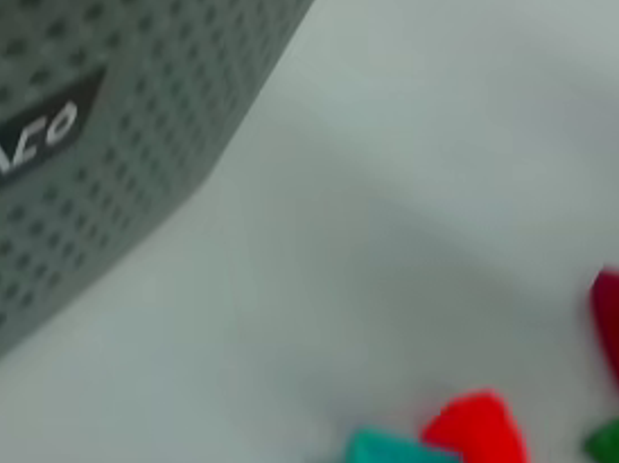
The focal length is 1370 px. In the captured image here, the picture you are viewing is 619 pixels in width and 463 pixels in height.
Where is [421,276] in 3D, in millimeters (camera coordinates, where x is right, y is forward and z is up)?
(36, 443, -15)

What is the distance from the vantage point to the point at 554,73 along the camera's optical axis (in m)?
0.571

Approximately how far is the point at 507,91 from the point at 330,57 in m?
0.078

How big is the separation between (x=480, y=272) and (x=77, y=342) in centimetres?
15.3

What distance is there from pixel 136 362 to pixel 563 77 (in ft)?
0.893

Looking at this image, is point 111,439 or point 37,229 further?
point 111,439

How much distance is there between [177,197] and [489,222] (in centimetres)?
14.0

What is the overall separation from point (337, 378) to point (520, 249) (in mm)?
110

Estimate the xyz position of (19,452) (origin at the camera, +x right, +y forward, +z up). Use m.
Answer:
(-0.070, 0.328, -0.054)

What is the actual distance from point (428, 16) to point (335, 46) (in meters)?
0.060

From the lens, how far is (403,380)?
406 mm

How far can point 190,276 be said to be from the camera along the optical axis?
1.301ft

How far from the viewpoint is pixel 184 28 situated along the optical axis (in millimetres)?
279

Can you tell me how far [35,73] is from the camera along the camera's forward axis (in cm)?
23.2

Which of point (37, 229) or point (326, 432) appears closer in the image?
point (37, 229)

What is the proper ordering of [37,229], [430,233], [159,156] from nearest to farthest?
[37,229] → [159,156] → [430,233]

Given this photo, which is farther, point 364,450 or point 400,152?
point 400,152

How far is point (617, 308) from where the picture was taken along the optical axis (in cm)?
45.9

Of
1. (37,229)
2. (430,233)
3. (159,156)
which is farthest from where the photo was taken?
(430,233)

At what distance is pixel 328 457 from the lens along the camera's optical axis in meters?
0.372

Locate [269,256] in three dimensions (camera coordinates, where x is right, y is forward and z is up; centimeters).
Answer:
(-1.2, 41.8, -0.8)

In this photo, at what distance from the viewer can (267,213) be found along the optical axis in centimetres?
43.2

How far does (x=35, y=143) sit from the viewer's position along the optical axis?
0.824ft
